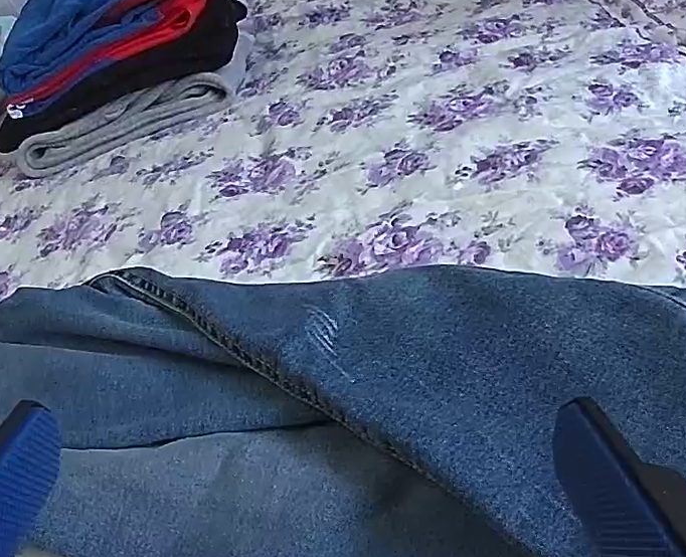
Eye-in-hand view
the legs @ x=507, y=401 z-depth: 212mm
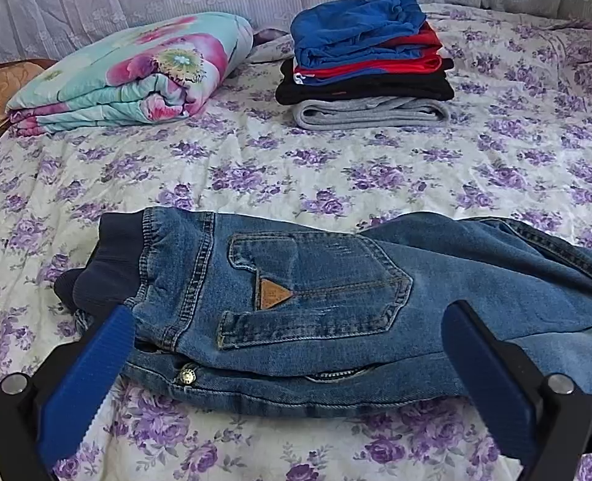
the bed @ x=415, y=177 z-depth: 407mm
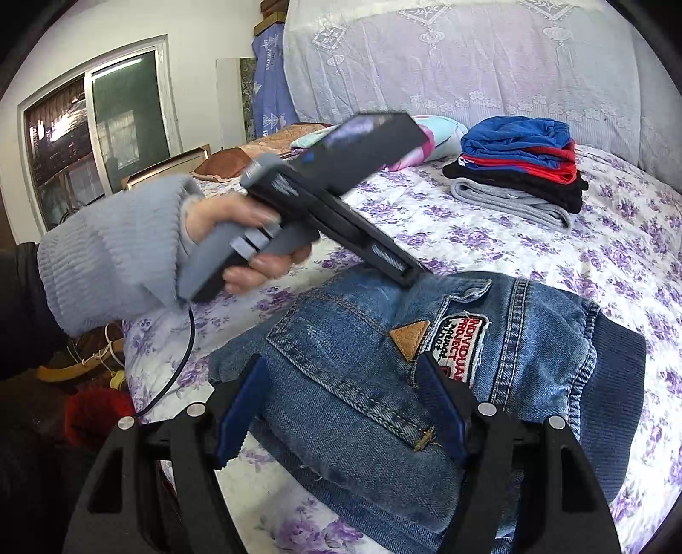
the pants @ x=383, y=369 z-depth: 120mm
